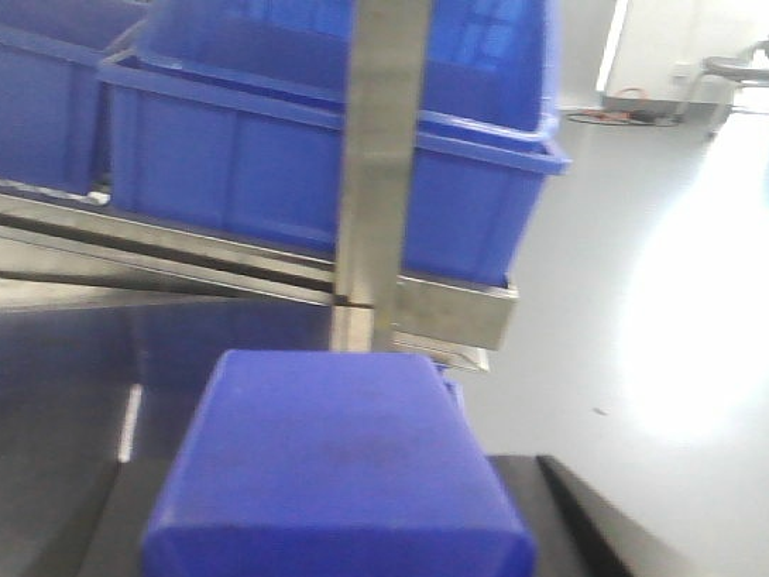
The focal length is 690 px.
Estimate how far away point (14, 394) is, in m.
0.547
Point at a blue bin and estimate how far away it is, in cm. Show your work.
Pixel: (336, 532)
Edge pixels: (153, 514), (517, 514)
Size in pixels = 517 - 153 = 364 px
Real size ≈ 3.9 cm
Depth = focal length * real size / size in pixels = 690 * 3.9 / 364 = 7.4 cm
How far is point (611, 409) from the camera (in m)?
1.813
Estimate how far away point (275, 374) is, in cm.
11.2
